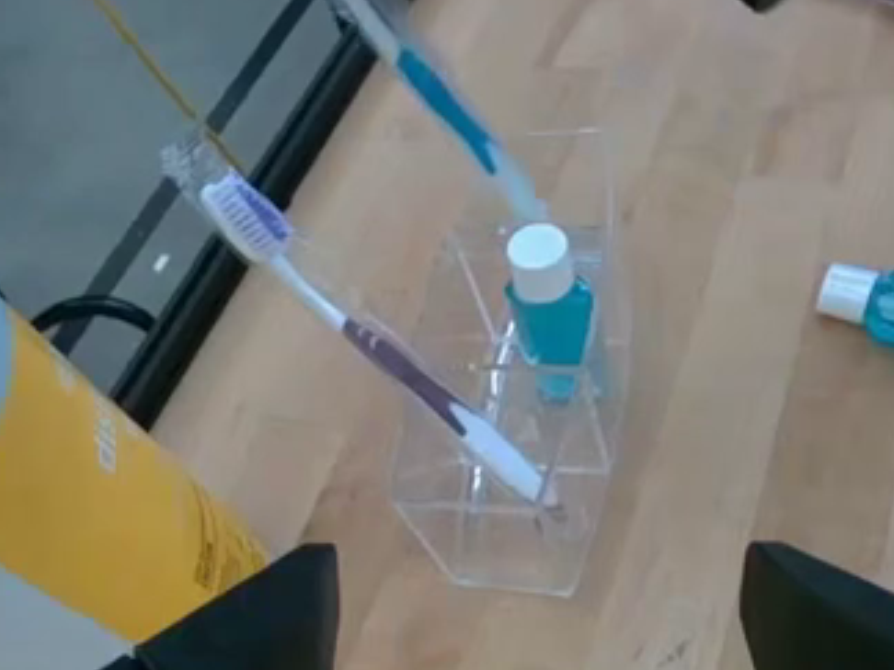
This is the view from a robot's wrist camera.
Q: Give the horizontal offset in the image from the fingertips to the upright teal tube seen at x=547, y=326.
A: The lateral move that lines the hand up with the upright teal tube seen at x=547, y=326 is 1.0 inches right.
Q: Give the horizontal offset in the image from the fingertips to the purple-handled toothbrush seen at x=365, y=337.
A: The lateral move that lines the hand up with the purple-handled toothbrush seen at x=365, y=337 is 1.7 inches left.
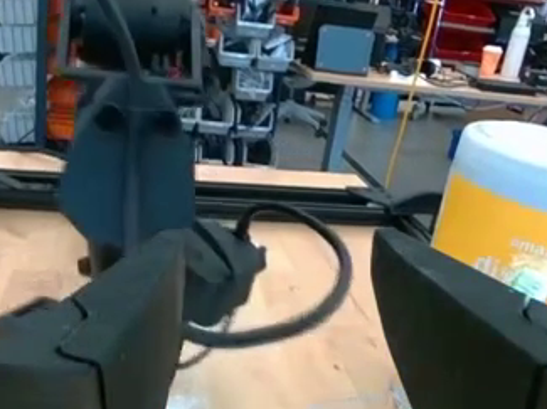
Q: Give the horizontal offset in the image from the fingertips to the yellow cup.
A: The lateral move that lines the hand up with the yellow cup is 6.4 inches right.
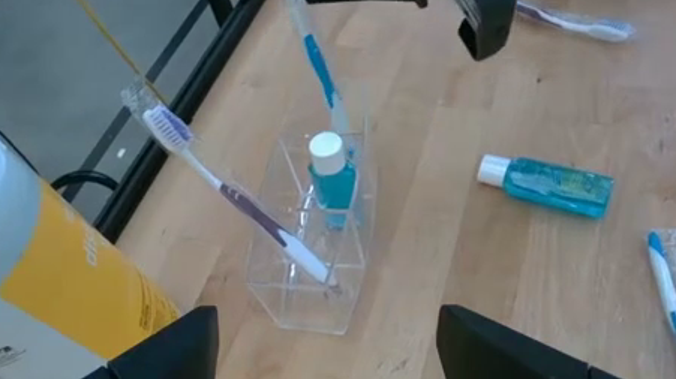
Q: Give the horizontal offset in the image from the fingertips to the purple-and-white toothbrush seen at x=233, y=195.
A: The lateral move that lines the hand up with the purple-and-white toothbrush seen at x=233, y=195 is 1.6 inches left.
